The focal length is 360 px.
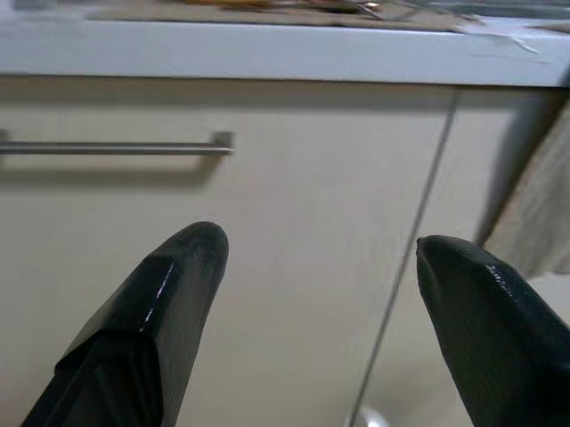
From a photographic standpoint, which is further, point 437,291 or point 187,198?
point 187,198

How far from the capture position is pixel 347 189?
347mm

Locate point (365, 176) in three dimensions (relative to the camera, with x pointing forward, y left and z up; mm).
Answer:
(340, -72, 40)

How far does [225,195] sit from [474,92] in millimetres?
232

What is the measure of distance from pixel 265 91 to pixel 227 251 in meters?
0.202

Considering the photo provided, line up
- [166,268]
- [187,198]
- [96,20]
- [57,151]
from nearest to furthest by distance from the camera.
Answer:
[166,268] < [96,20] < [57,151] < [187,198]

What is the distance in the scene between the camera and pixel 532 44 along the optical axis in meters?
0.264

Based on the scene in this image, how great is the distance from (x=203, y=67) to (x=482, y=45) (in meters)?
0.204

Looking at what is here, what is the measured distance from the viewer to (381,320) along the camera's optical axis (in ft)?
1.565

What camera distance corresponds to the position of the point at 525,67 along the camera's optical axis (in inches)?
10.74

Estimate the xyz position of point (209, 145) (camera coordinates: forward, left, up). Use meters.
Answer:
(0.283, 0.063, 0.058)

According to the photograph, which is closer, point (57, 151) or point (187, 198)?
point (57, 151)

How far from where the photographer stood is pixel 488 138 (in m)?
0.324

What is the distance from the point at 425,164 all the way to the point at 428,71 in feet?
0.306

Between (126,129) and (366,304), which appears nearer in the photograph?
(126,129)

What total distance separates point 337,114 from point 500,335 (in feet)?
0.839

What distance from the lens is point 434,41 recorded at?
0.840 ft

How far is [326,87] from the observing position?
0.281 metres

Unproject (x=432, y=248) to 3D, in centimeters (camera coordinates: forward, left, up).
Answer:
(9.3, -3.7, -0.8)

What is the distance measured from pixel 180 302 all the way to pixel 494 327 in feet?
0.195

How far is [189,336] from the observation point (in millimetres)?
77

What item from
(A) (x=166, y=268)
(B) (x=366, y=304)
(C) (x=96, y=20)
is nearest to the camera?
(A) (x=166, y=268)

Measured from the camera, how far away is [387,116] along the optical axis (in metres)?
0.303
